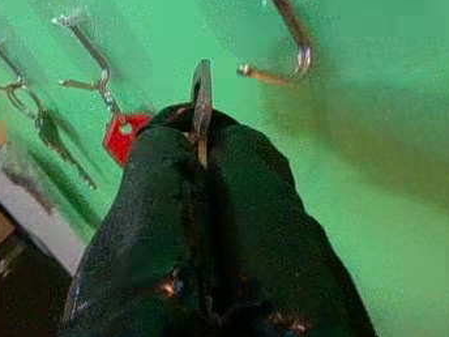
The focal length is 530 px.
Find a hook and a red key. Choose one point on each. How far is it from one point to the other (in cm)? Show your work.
Hook: pixel (67, 21), depth ~ 18.1 cm
Red key: pixel (122, 131), depth ~ 18.6 cm
Gap in the image plane ~ 4.2 cm
Depth gap = 18.6 - 18.1 = 0.5 cm
Straight-line distance = sqrt(gap in the image plane**2 + depth gap**2) = sqrt(4.2**2 + 0.5**2) = 4.2 cm
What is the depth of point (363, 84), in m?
0.104
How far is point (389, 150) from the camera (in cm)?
11.2
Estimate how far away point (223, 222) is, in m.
0.071
